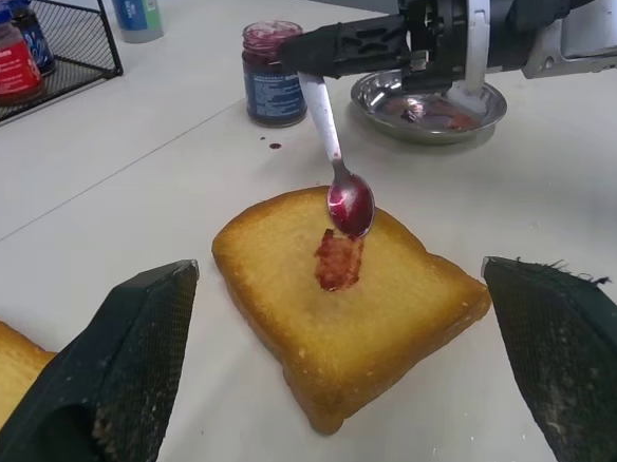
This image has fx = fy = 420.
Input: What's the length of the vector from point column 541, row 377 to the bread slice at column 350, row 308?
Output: 5.3 inches
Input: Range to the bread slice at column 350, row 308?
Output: 8.3 inches
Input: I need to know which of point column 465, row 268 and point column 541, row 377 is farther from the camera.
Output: Point column 465, row 268
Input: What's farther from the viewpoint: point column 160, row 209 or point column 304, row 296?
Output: Point column 160, row 209
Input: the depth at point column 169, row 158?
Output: 13.6 inches
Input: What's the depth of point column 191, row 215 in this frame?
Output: 11.5 inches
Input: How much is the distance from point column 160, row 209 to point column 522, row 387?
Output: 10.3 inches
